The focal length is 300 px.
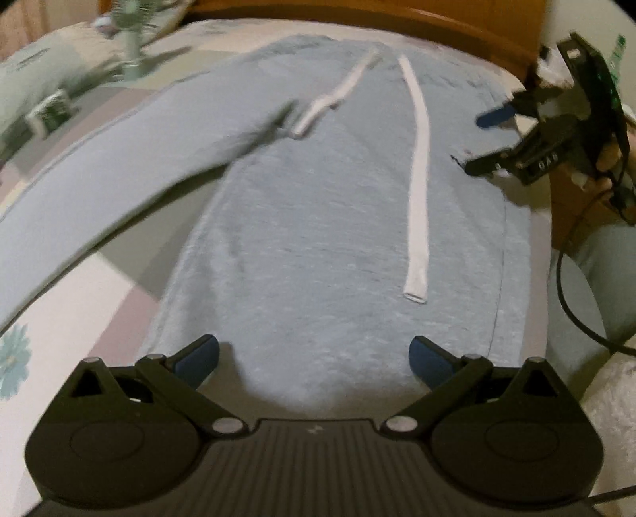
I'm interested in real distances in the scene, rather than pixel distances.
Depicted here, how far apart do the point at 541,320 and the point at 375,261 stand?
0.13m

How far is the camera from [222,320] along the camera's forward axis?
16.4 cm

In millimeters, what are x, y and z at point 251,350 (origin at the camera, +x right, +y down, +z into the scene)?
(-35, 45, 156)

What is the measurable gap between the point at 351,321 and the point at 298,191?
10.8 centimetres

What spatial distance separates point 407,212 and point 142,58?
0.56 metres

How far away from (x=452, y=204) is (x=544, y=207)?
121mm

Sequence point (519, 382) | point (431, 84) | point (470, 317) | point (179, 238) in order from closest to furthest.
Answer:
point (519, 382) < point (470, 317) < point (179, 238) < point (431, 84)

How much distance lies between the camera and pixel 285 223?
0.663ft

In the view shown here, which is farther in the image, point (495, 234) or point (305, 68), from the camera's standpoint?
point (305, 68)

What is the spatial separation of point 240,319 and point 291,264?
0.05m

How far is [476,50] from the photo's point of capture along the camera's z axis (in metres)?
0.45

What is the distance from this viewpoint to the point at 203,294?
17.2cm

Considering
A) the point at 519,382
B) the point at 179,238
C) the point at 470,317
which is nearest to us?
the point at 519,382

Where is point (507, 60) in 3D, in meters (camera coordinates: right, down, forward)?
(0.429, -0.464, 0.428)

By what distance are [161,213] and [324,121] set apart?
16.8 cm

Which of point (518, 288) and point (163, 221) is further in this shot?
point (163, 221)

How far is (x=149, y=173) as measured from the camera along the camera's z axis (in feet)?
0.79

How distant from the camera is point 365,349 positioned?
0.16 metres

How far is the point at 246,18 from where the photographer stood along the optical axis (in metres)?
0.61

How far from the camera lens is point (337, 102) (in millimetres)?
273

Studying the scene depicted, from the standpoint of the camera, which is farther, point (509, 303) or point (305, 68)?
point (305, 68)

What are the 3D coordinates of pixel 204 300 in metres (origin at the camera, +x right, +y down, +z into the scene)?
(-0.066, 0.019, 0.171)

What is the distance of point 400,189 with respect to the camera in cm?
22.2
